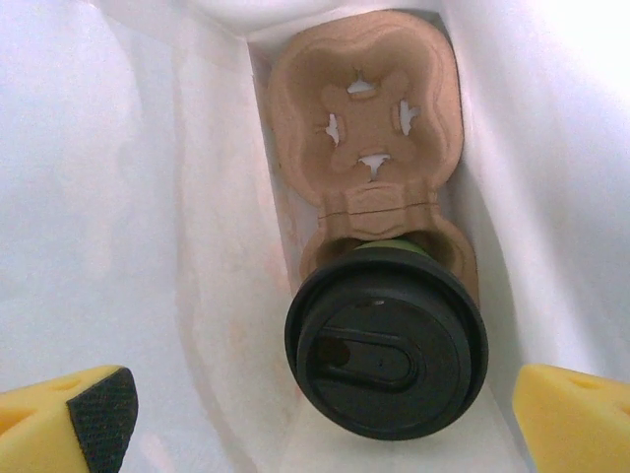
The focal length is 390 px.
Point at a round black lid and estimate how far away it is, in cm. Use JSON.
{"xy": [386, 340], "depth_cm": 15.6}
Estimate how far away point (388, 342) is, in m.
0.16
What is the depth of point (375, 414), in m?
0.16
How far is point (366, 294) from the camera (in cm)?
15.4
